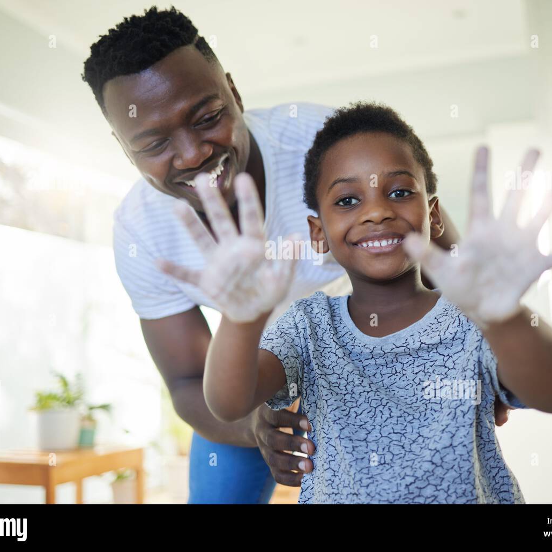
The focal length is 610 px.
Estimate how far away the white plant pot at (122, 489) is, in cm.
231.6
